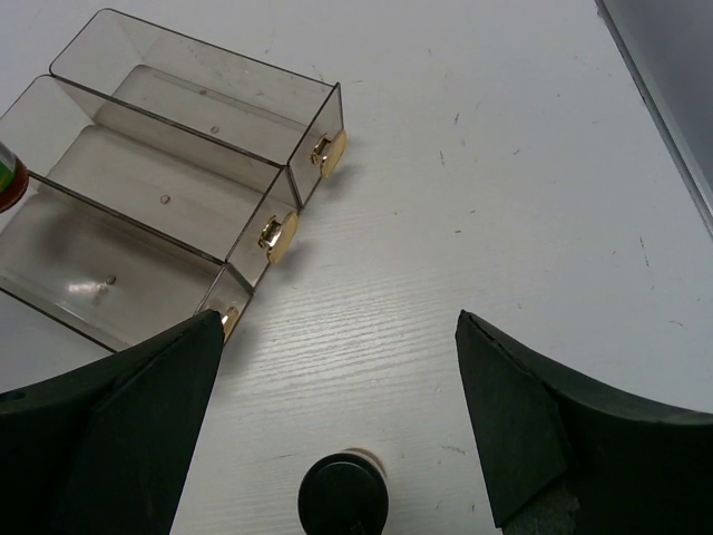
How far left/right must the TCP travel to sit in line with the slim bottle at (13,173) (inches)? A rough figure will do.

Left: 9 inches

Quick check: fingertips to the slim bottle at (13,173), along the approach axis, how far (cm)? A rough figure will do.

About 15 centimeters

